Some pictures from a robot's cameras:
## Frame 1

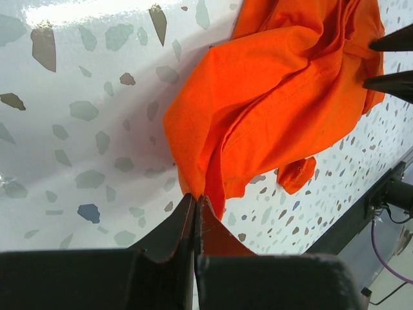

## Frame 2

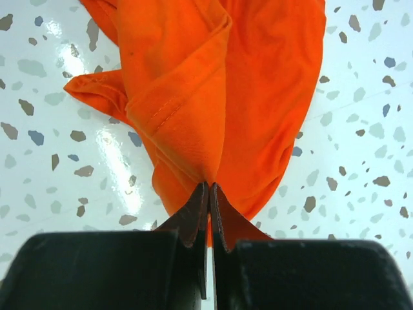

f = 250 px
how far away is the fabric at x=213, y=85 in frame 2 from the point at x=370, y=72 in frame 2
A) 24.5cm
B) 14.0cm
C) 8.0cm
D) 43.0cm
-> A
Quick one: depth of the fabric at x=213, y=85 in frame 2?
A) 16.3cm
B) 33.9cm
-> A
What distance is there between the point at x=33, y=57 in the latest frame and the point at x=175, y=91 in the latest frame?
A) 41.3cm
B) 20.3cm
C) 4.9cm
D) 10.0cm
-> B
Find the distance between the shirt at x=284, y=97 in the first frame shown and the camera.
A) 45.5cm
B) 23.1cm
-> B
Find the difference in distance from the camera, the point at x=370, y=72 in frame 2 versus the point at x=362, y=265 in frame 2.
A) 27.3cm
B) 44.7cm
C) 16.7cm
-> A
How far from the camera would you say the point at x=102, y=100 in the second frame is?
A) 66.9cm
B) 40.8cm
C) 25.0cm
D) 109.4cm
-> C
